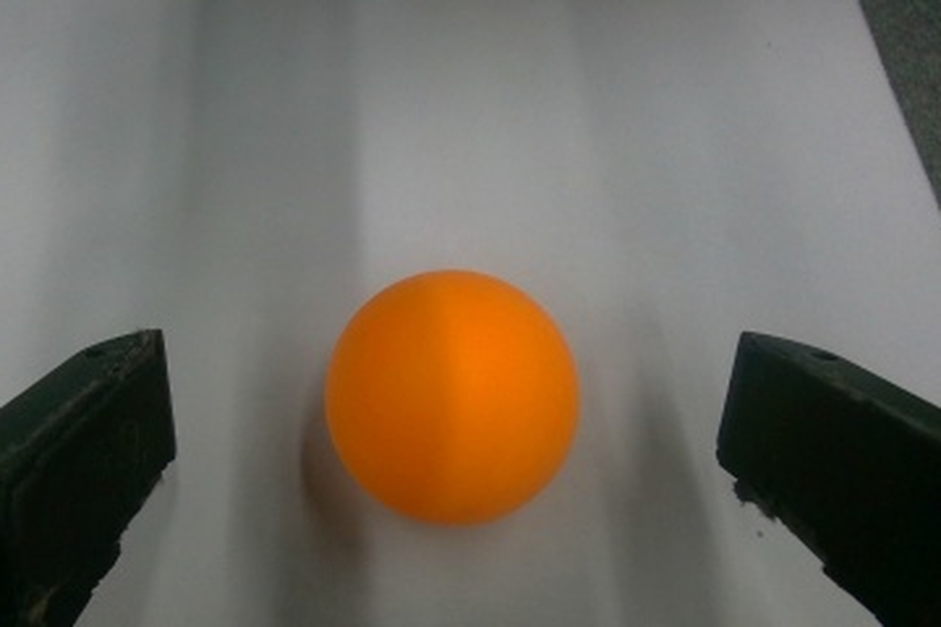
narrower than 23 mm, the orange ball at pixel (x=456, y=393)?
nope
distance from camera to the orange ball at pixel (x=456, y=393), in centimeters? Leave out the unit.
7.7
